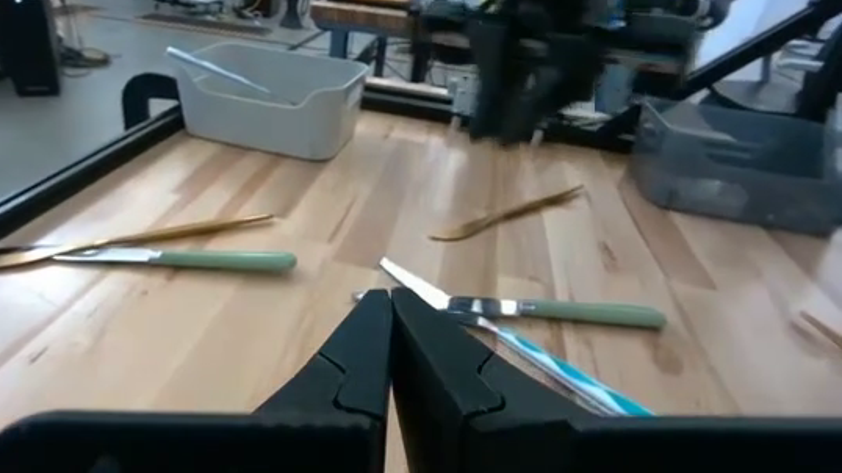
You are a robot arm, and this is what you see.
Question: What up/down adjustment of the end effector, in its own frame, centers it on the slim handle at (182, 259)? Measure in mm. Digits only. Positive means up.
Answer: -92

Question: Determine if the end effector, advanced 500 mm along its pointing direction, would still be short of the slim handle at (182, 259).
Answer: Nope

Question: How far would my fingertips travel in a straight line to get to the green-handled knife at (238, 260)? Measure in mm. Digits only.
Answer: 271

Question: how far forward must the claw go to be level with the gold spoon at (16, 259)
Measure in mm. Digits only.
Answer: 229

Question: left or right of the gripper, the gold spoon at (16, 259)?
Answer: left

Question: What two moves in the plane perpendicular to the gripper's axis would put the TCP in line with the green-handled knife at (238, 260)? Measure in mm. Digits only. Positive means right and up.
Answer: [-89, -93]

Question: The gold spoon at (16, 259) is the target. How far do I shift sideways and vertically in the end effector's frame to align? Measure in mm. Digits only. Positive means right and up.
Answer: [-245, -88]

